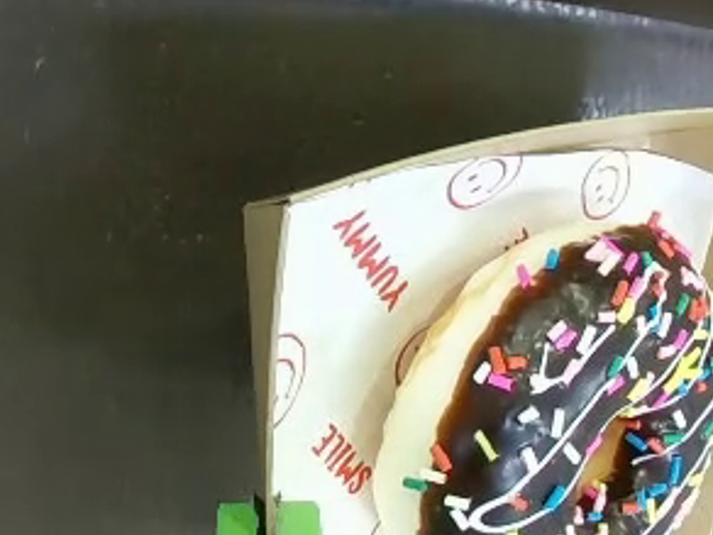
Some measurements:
Quick one: pixel (643, 265) or pixel (516, 40), which is farther out from the camera?
=> pixel (516, 40)
So how far away from us is pixel (247, 531) in this picture?
=> roughly 133 millimeters
Estimate the distance from the camera to pixel (675, 333).
=> roughly 172 millimeters
Give me the direct distance from pixel (286, 91) to pixel (247, 531).
=> roughly 120 millimeters
